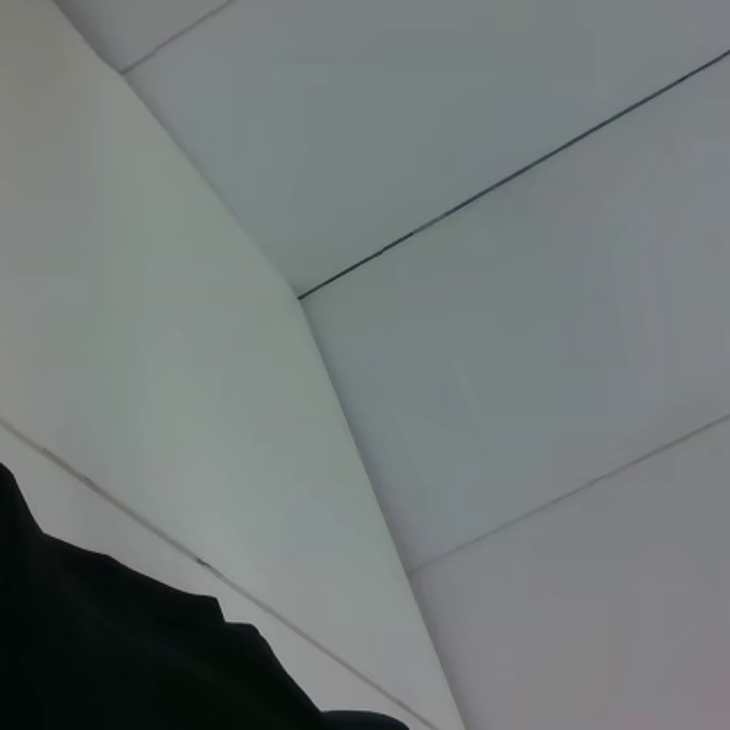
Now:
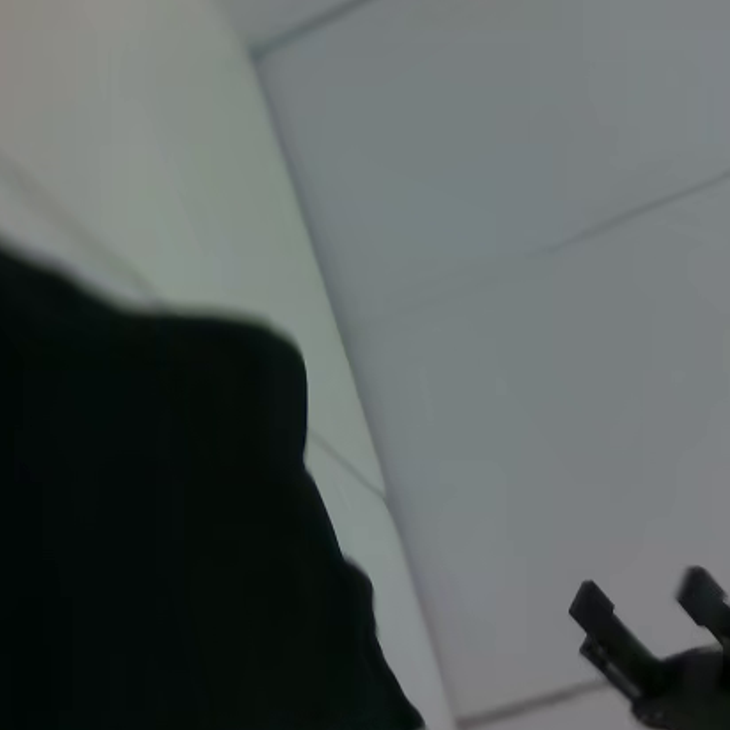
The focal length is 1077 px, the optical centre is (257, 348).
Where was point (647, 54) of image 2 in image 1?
[680, 281]
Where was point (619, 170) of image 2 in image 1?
[667, 395]
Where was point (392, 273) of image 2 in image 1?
[453, 508]
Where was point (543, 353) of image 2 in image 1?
[614, 585]
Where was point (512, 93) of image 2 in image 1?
[553, 324]
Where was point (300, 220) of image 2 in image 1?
[357, 459]
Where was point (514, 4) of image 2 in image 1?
[545, 241]
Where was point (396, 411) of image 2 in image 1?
[470, 653]
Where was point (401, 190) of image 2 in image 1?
[453, 424]
